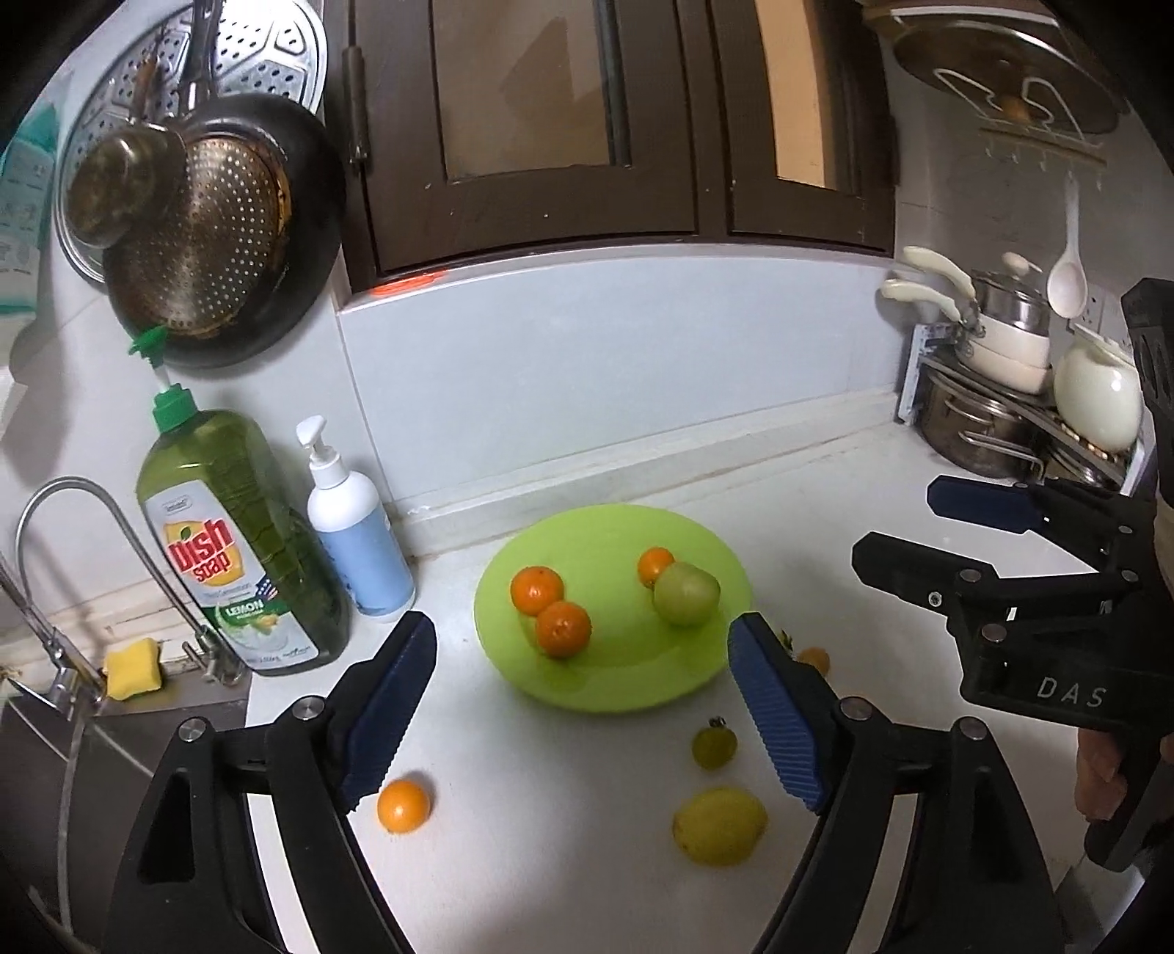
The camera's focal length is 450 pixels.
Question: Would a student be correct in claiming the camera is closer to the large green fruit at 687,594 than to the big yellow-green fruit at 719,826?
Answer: No.

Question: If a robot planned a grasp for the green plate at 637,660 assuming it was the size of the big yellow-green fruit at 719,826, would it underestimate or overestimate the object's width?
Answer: Underestimate.

